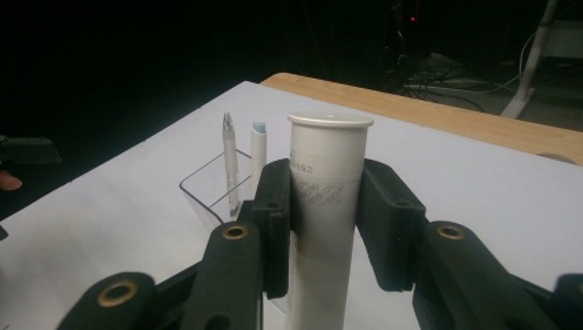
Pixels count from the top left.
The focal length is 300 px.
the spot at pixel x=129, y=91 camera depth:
74.1 centimeters.
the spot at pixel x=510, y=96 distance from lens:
158.4 centimeters.
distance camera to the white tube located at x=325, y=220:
8.6 centimeters.
